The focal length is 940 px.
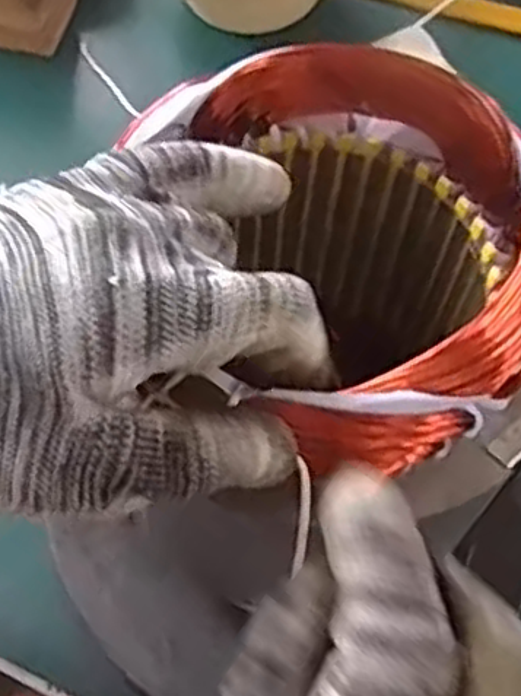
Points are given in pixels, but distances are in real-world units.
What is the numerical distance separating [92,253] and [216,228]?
0.051m

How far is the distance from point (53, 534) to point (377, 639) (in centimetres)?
21.0

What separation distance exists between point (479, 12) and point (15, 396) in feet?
1.458

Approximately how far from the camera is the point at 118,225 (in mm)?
221

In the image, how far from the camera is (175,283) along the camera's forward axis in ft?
0.707

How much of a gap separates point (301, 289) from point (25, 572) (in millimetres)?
201

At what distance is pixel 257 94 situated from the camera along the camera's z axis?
0.972 feet

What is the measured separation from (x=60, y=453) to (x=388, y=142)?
0.164m

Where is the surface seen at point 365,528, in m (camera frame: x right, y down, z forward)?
(0.021, 0.037, 0.200)

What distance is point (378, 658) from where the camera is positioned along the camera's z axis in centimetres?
18.6

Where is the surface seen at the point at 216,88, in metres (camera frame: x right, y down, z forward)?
(-0.014, -0.081, 0.291)

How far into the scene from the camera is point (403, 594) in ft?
0.624

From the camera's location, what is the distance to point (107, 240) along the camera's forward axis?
217 mm

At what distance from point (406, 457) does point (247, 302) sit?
65 mm

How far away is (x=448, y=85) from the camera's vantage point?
286mm

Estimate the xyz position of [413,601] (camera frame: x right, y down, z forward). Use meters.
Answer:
(0.029, 0.049, 0.190)

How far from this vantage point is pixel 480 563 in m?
0.386

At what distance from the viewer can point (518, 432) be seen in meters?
0.272
